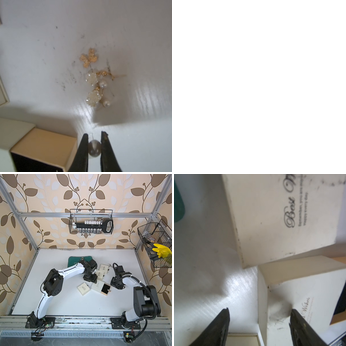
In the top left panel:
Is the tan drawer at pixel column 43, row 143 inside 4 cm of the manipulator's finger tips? No.
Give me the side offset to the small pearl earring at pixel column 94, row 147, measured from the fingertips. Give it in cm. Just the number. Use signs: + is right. +0.2
